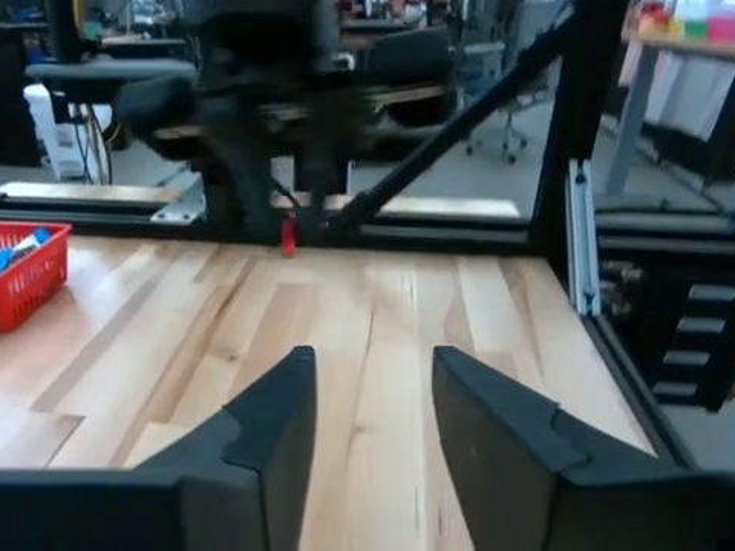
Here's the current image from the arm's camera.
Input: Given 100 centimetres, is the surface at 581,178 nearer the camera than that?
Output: yep
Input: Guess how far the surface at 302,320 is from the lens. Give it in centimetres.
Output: About 42.5 centimetres from the camera.
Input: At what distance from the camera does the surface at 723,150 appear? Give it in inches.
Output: It's about 123.2 inches away.
